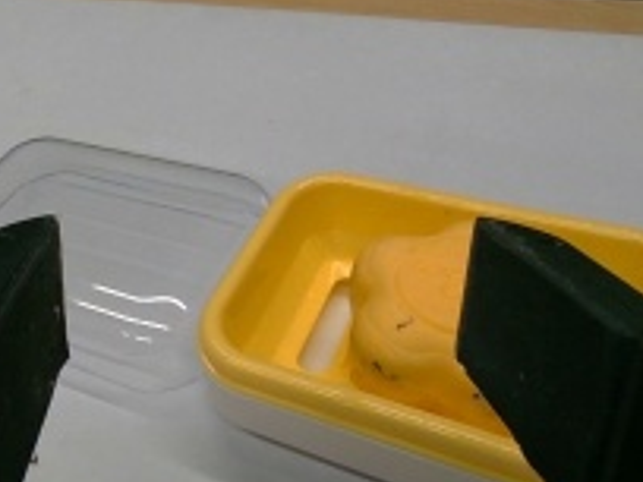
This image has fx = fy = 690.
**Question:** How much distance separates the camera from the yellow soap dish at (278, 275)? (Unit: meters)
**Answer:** 0.231 m

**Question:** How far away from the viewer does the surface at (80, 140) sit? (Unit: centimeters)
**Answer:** 33.1 cm

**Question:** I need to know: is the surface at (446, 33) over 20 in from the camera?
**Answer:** nope

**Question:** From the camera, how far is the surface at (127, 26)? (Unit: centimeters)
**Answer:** 42.3 cm

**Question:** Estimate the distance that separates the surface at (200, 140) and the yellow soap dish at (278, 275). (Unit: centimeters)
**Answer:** 12.2 cm

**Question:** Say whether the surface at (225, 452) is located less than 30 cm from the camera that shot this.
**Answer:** yep

